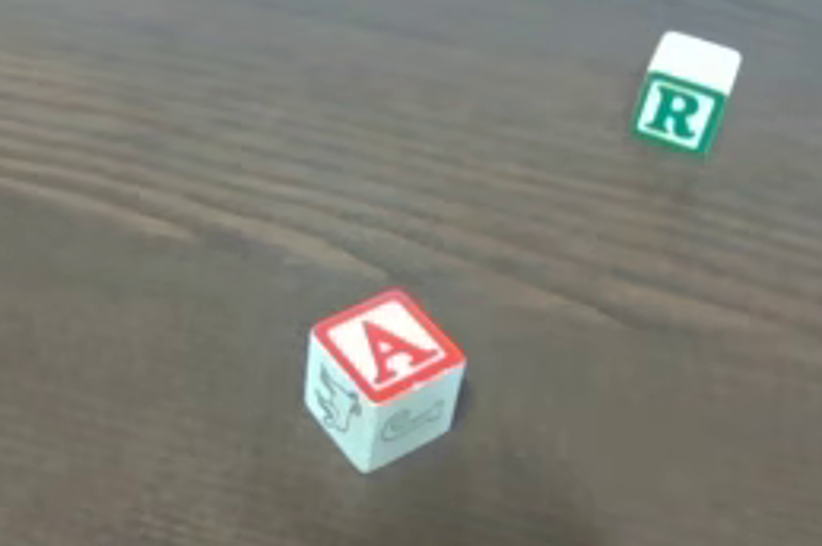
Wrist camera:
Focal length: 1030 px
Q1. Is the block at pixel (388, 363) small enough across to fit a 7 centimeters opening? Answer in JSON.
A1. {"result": true}

